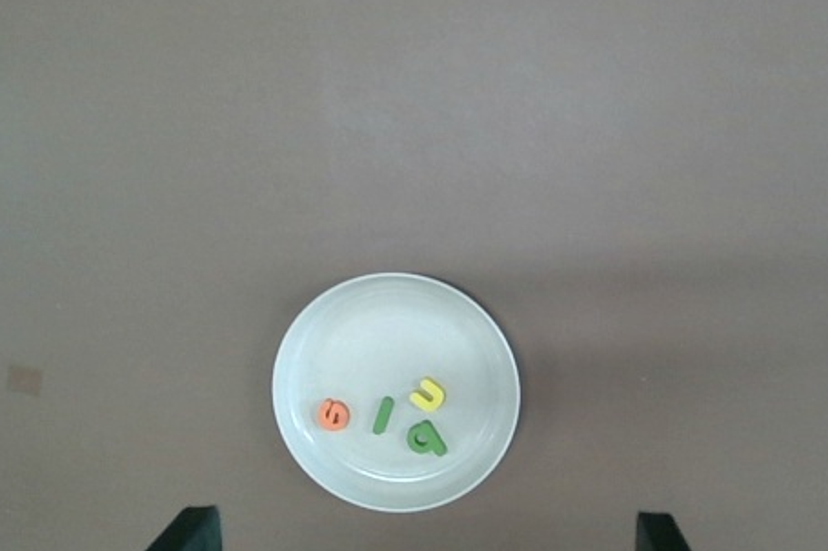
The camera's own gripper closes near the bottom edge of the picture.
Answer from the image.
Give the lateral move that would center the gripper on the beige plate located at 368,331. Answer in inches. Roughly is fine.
Left by 3 in

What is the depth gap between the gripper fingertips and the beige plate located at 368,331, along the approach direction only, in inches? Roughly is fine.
16 in

